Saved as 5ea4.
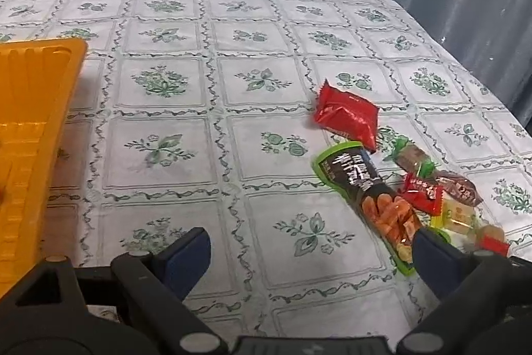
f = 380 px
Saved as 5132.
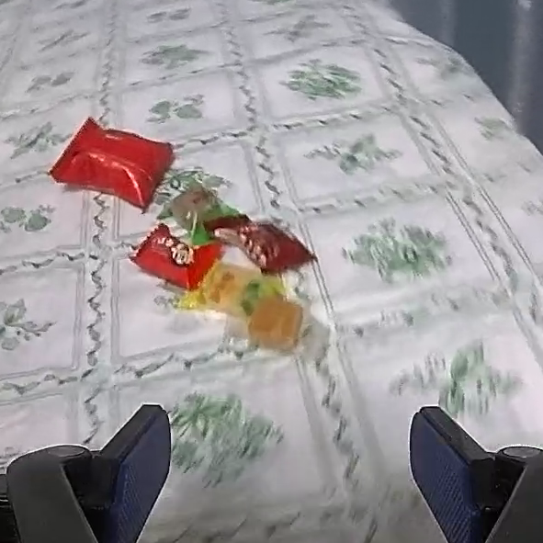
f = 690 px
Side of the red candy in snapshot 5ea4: right.
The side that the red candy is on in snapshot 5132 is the left.
